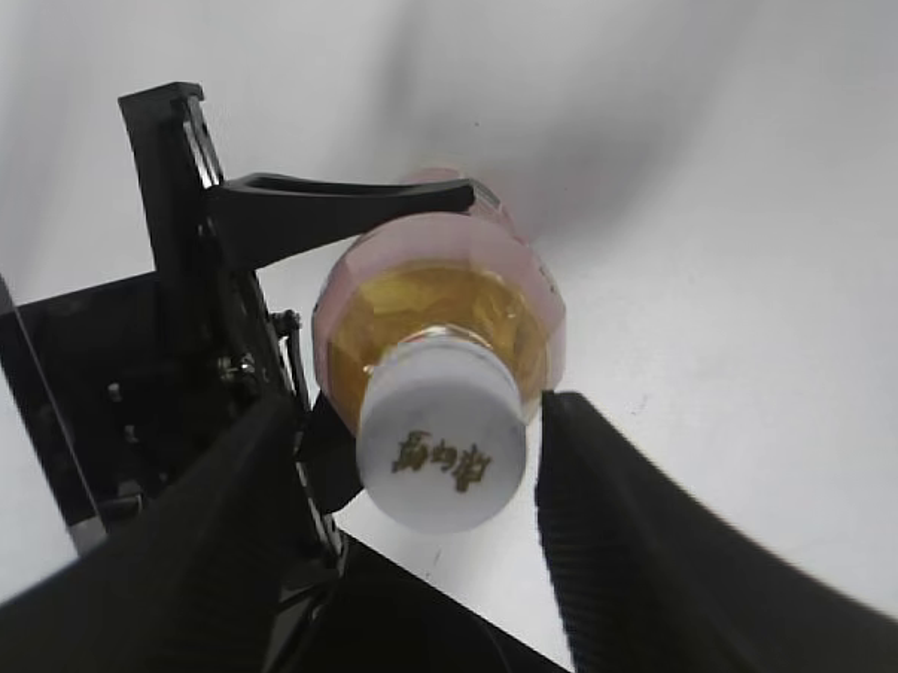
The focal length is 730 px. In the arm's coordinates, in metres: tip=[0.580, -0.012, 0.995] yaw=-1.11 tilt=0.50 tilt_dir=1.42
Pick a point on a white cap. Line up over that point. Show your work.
White cap: pixel (443, 437)
Spot straight below the gripper: (611, 279)
Gap right in the picture: about 0.007 m (as if seen from straight overhead; perspective puts the point's pixel left of the landing spot)
Gap up in the picture: about 0.004 m
Picture right, in the arm's axes = (cos(yaw), sin(yaw)) = (cos(-1.11), sin(-1.11)) = (0.445, -0.896)
Picture up, in the arm's axes = (-sin(yaw), cos(yaw)) = (0.896, 0.445)
Move = gap right * picture right + gap up * picture up = 0.007 * (0.445, -0.896) + 0.004 * (0.896, 0.445) = (0.007, -0.004) m
Target = tip + move = (0.580, -0.012) + (0.007, -0.004) = (0.587, -0.016) m
Distance to move = sqrt(0.007^2 + (-0.004)^2) = 0.008 m
Lined up already (within 0.02 m)? 0.008 < 0.02, so yes
